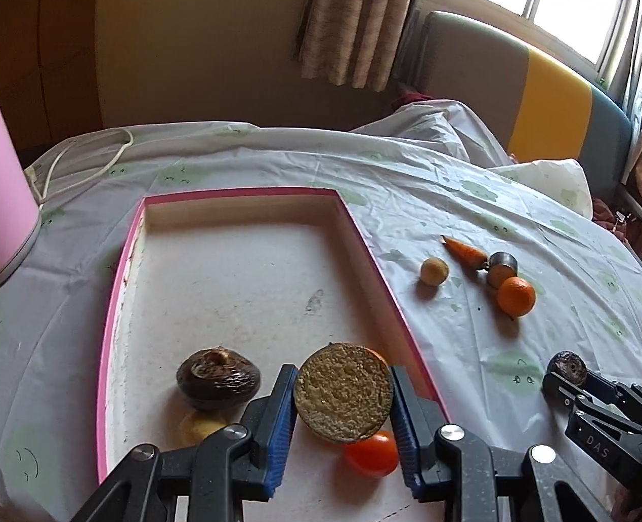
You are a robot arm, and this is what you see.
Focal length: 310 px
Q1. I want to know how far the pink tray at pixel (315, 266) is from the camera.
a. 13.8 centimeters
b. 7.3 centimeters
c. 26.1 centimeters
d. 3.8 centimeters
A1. c.

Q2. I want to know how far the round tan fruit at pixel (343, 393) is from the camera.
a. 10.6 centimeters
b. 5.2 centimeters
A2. a.

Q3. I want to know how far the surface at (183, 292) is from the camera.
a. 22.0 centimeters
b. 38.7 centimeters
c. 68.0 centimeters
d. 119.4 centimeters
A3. a.

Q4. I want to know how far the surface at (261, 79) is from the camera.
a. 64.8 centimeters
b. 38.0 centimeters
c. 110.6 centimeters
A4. c.

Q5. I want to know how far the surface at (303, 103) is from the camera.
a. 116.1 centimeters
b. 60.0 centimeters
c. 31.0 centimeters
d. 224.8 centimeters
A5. a.

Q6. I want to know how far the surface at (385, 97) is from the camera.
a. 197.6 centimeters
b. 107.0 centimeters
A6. b.

